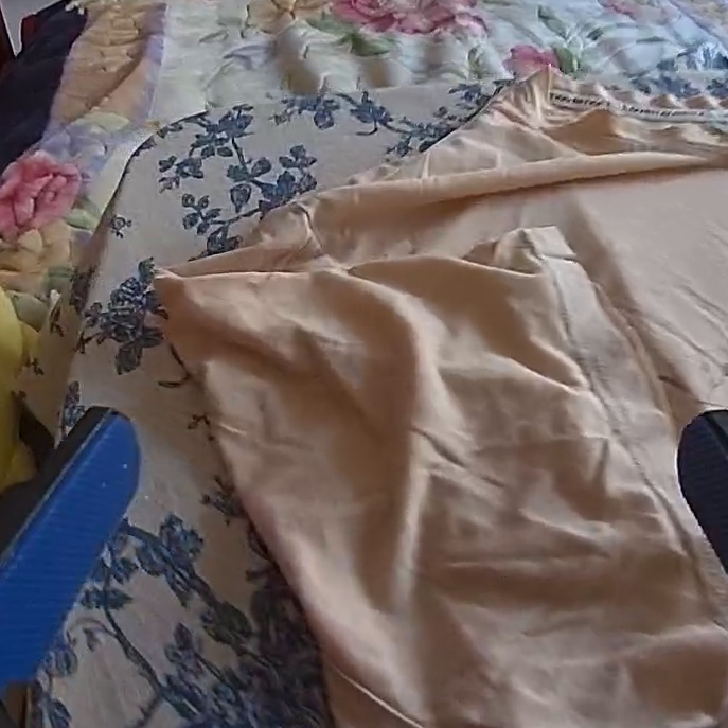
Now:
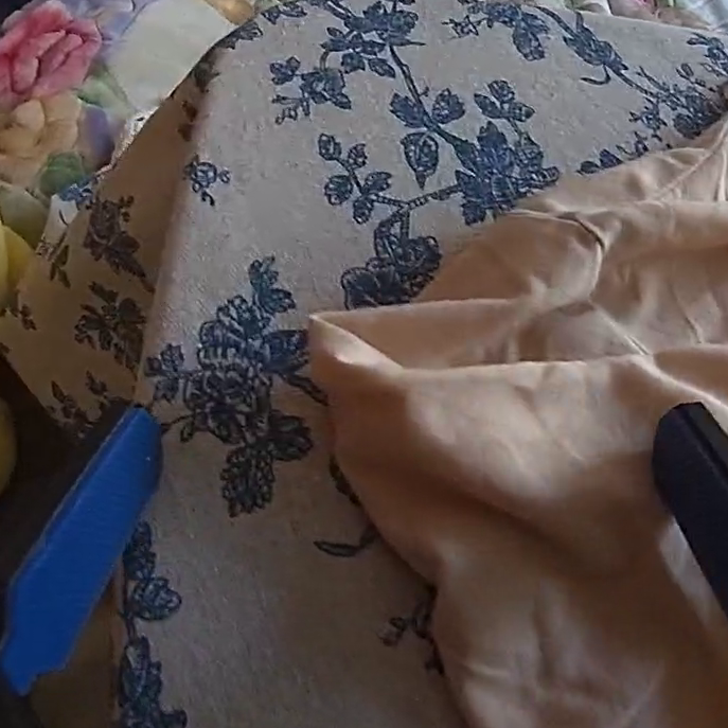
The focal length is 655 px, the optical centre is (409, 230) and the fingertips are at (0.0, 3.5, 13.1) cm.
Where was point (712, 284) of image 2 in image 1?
[411, 232]
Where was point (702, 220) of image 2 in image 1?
[381, 191]
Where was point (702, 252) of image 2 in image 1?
[395, 213]
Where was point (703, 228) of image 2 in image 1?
[383, 195]
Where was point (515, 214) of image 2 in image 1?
[273, 210]
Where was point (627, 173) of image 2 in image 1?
[351, 178]
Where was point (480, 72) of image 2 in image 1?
[287, 143]
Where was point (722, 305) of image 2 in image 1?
[414, 242]
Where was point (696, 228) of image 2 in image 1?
[377, 196]
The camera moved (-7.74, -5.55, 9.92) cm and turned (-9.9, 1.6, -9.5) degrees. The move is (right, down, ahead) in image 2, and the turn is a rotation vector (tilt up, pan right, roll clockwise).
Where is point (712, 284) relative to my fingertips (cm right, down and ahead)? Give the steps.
In image 1: (411, 232)
Lens distortion: too large to triangulate
Depth ~ 14.3 cm
Right of the camera ~ 7.2 cm
Down from the camera ~ 1.3 cm
Offset = (right, down, depth) - fingertips = (7.2, 1.3, 14.3) - (0.0, 3.5, 13.1) = (7.2, -2.2, 1.2) cm
Between the fingers? no
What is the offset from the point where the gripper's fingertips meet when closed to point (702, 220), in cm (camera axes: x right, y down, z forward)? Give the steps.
In image 1: (381, 191)
Lens distortion: large, but it mostly cancels out here
Corrected for the turn = (381, 191) rotated by (9.9, -1.6, 9.5) degrees = (378, 70)
Shift in x = 378 - 702 = -324 px
Pixels from centre = 378 - 409 = -31 px
Depth = (focal length * move right - pixels from centre * move ahead) / shift = (655 * (-7.74) - (-31) * 9.92) / (-324) = (-5069.7 - (-307.52)) / (-324) = -4762.18 / (-324) = 14.7 cm
Right of the camera ~ 7.1 cm
Down from the camera ~ -0.2 cm
Offset = (right, down, depth) - fingertips = (7.1, -0.2, 14.7) - (0.0, 3.5, 13.1) = (7.1, -3.7, 1.6) cm
Between the fingers? no
